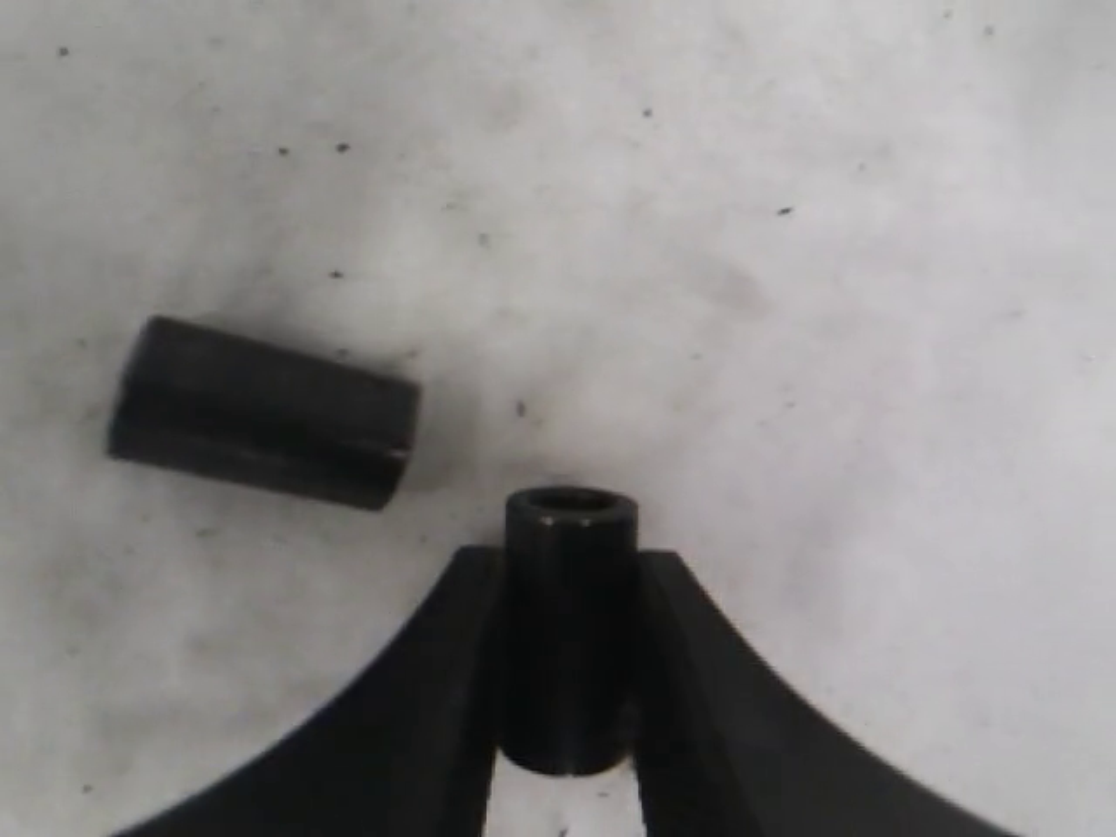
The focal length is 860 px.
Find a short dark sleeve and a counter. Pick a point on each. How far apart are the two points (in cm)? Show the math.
Short dark sleeve: pixel (569, 665), depth ~ 10.7 cm
Counter: pixel (837, 260), depth ~ 14.8 cm
Difference in the image plane ~ 7.3 cm
Depth difference = 14.8 - 10.7 = 4.1 cm
Distance = sqrt(difference in the image plane**2 + depth difference**2) = sqrt(7.3**2 + 4.1**2) = 8.4 cm
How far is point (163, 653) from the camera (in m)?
0.12
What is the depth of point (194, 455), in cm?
10.6
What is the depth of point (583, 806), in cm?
14.0
